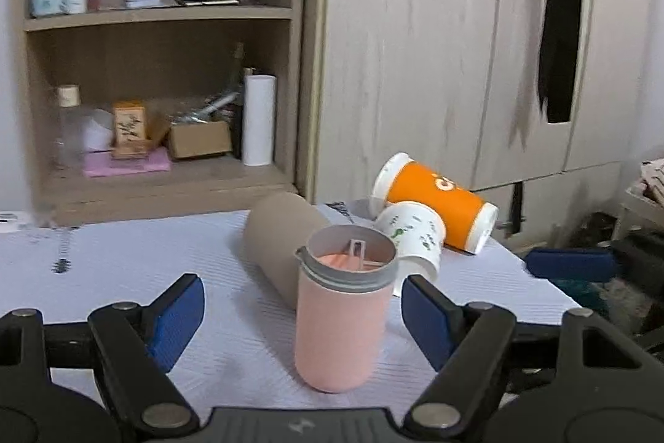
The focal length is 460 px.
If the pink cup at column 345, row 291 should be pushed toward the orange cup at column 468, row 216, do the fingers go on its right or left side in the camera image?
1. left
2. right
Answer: 1
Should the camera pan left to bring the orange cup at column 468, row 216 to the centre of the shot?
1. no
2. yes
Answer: 1
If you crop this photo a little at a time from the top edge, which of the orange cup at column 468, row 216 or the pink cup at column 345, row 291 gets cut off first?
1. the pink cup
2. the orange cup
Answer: 2
